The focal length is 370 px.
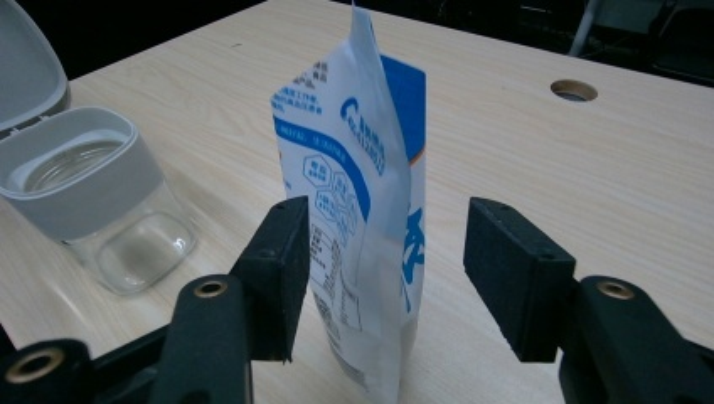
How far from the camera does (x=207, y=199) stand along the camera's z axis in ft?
1.050

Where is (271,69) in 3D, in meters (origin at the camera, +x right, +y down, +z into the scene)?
(-0.112, -0.175, 0.484)

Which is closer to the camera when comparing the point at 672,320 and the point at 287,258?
the point at 287,258

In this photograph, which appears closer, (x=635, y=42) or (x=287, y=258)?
(x=287, y=258)

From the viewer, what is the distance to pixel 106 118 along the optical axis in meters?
0.240

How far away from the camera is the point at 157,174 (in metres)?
0.234

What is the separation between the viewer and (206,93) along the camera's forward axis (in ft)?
1.469

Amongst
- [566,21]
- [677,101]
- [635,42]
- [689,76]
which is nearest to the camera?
[677,101]

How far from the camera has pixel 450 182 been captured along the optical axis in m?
0.320

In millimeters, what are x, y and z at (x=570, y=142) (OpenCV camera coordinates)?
(206, -57, 351)

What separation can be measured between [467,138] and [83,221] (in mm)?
316

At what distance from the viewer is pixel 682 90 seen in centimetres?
40.4

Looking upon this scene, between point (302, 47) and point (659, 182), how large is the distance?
1.474 ft

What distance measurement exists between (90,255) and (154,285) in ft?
0.172

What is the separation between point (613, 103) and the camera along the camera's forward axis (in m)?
0.394

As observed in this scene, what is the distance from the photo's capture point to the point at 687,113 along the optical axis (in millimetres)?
375

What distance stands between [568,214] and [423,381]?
0.584 feet

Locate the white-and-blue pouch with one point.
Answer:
(357, 209)
